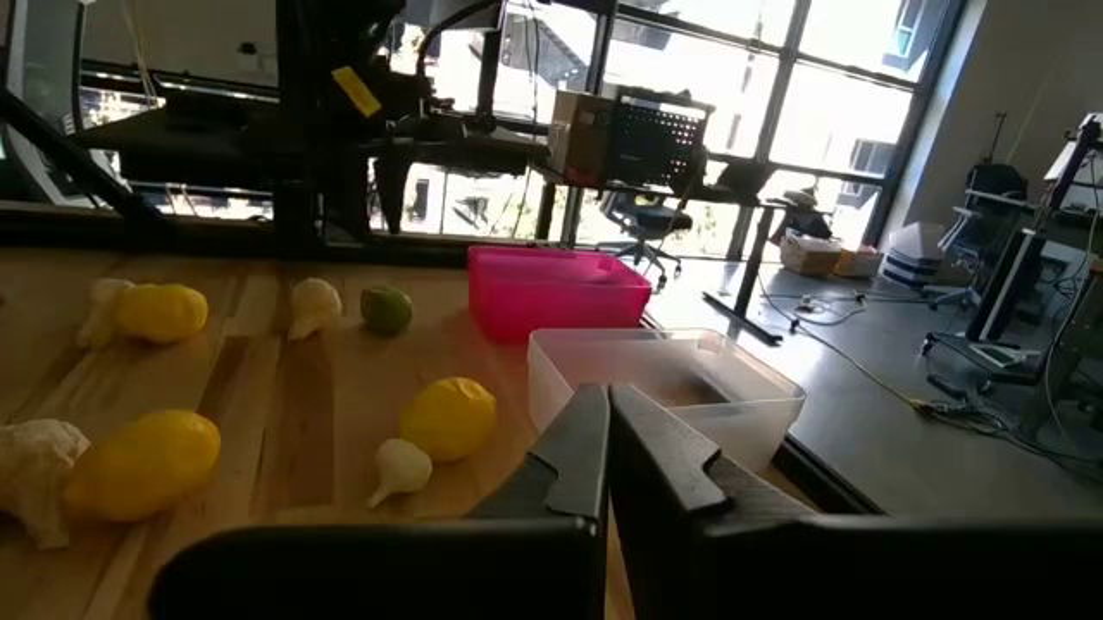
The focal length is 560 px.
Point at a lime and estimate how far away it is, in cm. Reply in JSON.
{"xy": [385, 302], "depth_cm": 53.3}
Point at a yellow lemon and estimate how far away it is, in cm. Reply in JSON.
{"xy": [162, 309], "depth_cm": 43.9}
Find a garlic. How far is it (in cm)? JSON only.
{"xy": [404, 464], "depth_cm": 32.9}
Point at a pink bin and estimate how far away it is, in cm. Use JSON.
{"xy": [538, 290], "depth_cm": 55.0}
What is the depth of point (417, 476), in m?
0.33
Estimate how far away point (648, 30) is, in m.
3.77
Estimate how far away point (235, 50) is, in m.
3.16
